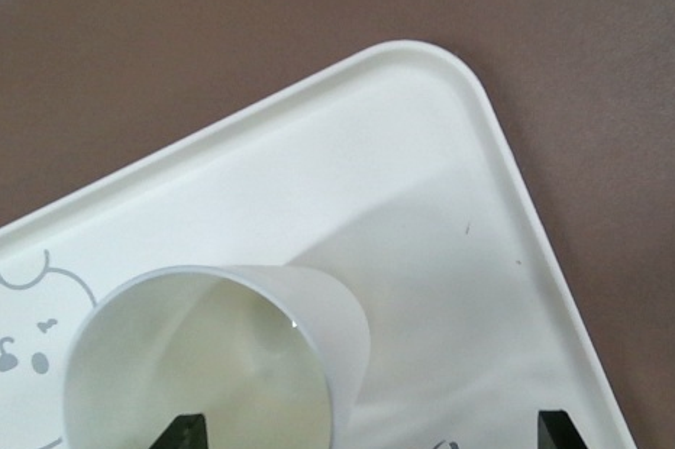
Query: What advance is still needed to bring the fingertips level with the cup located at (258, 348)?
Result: 5.5 cm more.
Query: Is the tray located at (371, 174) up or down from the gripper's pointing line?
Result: Shift up.
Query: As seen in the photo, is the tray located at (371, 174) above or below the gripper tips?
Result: In the photo, the tray located at (371, 174) is above the gripper tips.
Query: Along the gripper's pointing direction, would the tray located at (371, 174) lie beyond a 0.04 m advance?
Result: yes
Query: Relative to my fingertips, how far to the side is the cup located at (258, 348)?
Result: I'd say 4.7 cm to the left.
